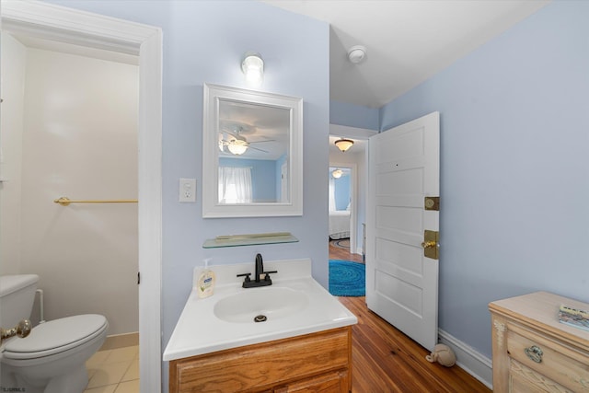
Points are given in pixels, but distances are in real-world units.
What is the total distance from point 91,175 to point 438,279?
3.01 m

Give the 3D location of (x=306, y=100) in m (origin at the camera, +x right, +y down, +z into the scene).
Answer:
(0.07, -0.58, 1.28)

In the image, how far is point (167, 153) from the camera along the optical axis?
1.05 meters

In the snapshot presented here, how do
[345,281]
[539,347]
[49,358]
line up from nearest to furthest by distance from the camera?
[539,347], [49,358], [345,281]

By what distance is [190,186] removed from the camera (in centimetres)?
108

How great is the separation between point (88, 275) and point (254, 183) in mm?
1752

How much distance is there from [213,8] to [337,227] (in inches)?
233

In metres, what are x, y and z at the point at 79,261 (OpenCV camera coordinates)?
(-1.76, 0.54, 1.74)

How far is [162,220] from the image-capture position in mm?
1040

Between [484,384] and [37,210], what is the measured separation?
11.4 feet

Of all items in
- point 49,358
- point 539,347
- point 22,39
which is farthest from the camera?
point 22,39

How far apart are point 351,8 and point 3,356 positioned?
272 cm

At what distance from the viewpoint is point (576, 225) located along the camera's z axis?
1.08 metres

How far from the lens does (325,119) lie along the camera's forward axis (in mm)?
1317

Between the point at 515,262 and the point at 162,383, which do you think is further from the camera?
the point at 515,262

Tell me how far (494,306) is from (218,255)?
1426mm

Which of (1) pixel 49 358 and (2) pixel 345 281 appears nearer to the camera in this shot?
(1) pixel 49 358

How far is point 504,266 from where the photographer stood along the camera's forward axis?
137 cm

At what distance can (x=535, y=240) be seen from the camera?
4.05ft

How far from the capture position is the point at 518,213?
131 centimetres

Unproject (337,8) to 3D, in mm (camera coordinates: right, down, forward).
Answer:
(253, -1111, 1259)

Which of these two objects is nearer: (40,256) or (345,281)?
(40,256)

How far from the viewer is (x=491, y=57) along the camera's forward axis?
1450 mm
